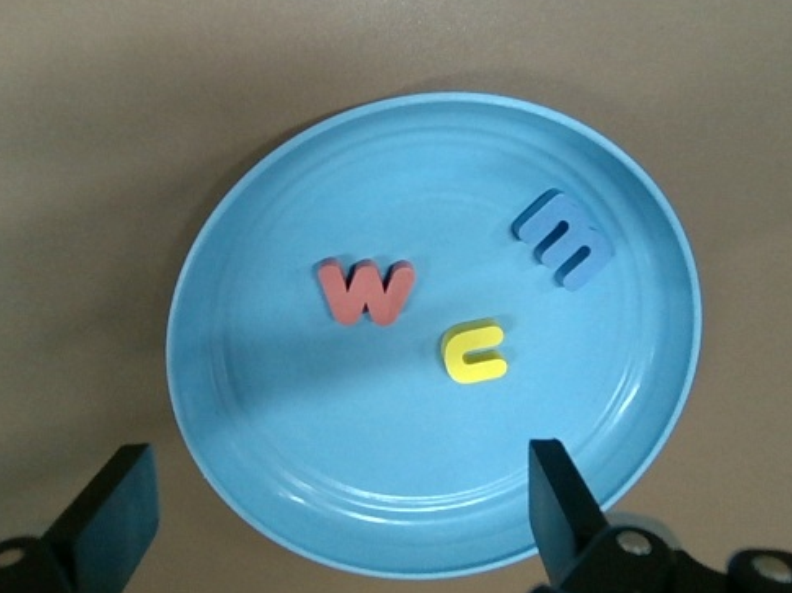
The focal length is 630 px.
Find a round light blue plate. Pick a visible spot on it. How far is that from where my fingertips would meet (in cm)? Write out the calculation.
Where the fingertips would meet: at (344, 450), depth ≈ 16.4 cm
Round light blue plate: at (266, 479), depth ≈ 24.9 cm
Forward = object depth - fingertip depth = 24.9 - 16.4 = 8.5 cm
Right of the fingertips ≈ -3.6 cm
Down from the fingertips ≈ 4.3 cm
Distance = √(forward² + right² + down²) = √(8.5² + (-3.6)² + 4.3²) = 10.2 cm
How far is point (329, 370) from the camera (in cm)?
24.8
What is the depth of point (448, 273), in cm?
24.2
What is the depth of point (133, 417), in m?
0.251
